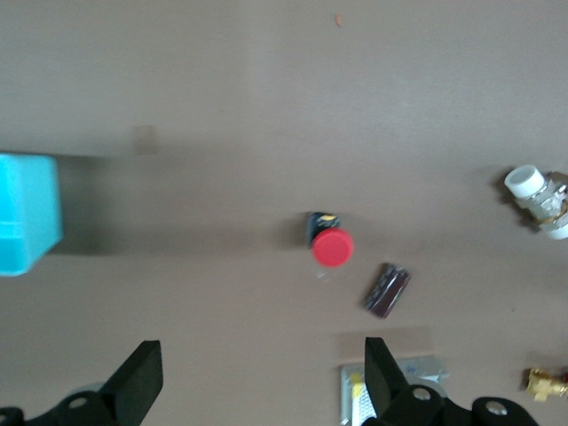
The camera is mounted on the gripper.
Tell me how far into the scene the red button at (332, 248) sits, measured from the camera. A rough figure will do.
324 mm
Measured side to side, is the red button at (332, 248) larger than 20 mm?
yes
